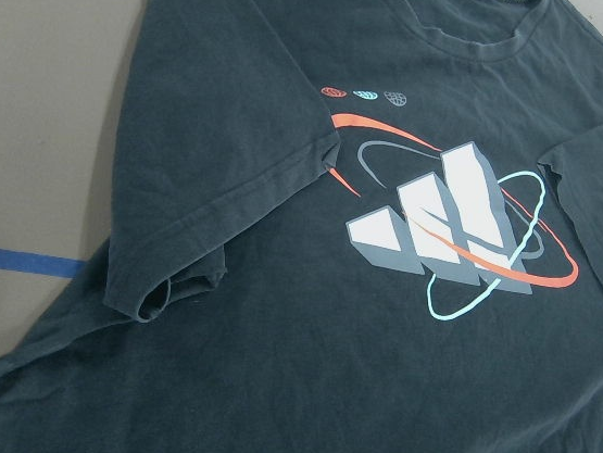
Out of the spot at 577,366 and the spot at 166,166, the one further from the camera is the spot at 577,366.
A straight line from the spot at 310,448 to the spot at 166,166 would be 18.2 cm long.
From the viewpoint of this photo, the spot at 198,281 is 28.9 cm away.
As the crow flies, the spot at 556,152 to the spot at 577,366 is 17.9 cm.
The spot at 74,243 appears at a camera distance of 27.4 cm.
The estimated depth of the spot at 556,152 from the camera is 42.8 cm.
The spot at 25,219 is at a depth of 26.7 cm.
The camera sees the spot at 310,448 at a depth of 29.6 cm.
